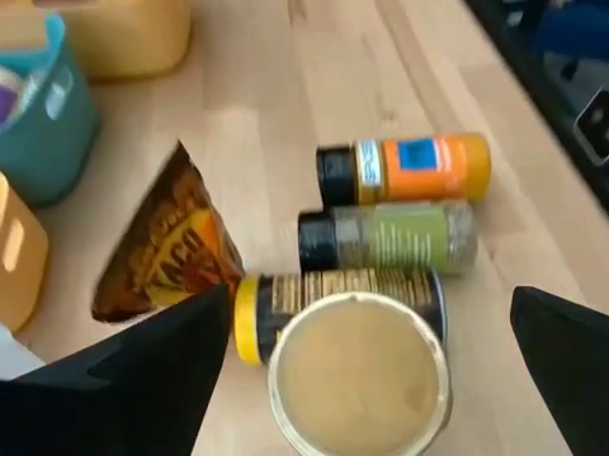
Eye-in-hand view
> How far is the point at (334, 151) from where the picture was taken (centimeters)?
27.4 cm
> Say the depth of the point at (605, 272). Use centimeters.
25.7 cm
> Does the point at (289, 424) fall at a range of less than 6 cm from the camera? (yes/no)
no
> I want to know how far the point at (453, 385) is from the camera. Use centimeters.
22.9 cm
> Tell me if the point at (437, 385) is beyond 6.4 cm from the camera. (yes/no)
yes
